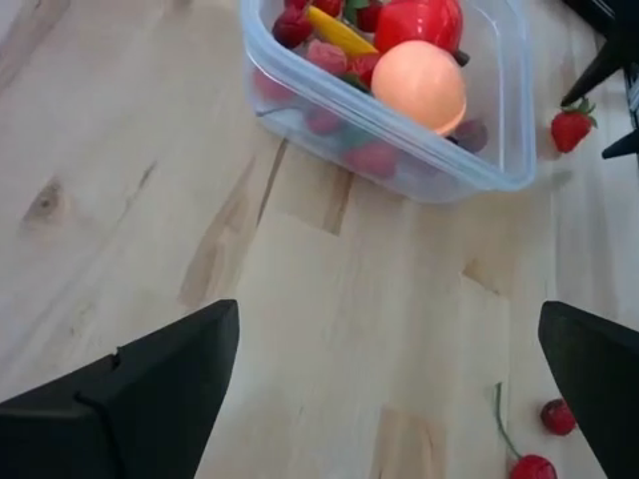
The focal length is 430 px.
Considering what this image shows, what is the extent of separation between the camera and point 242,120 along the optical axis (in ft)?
0.782

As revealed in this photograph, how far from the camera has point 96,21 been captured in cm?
22.2

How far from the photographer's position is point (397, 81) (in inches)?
8.70

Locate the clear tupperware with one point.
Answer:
(382, 149)

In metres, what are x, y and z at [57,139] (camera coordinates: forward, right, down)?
(0.194, -0.112, -0.043)

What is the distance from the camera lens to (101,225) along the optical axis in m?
0.189

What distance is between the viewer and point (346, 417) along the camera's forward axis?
205 millimetres

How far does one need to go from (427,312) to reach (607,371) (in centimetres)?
17.0

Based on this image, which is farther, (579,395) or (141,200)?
(141,200)

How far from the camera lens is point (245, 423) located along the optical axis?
185 millimetres

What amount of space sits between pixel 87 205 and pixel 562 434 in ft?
0.936

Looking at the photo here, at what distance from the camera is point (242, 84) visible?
0.812 ft

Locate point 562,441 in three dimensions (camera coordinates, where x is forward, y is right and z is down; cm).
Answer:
(25.7, 15.3, 12.7)

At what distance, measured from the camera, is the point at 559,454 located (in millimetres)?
253

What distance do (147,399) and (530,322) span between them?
0.274 metres

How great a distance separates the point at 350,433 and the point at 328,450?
1.4cm

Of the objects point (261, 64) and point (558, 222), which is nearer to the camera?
point (261, 64)

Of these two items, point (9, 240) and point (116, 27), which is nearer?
point (9, 240)
